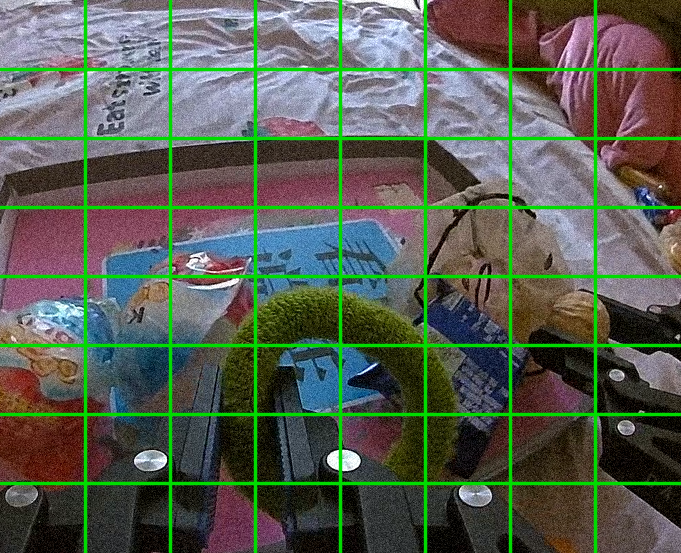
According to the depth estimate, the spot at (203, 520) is 0.07 metres from the camera.
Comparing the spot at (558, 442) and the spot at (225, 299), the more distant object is the spot at (558, 442).
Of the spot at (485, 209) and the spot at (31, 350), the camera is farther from the spot at (485, 209).
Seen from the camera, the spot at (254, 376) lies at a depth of 0.11 metres.
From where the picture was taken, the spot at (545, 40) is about 0.65 metres away.
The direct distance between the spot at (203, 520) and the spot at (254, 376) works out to 0.05 metres.
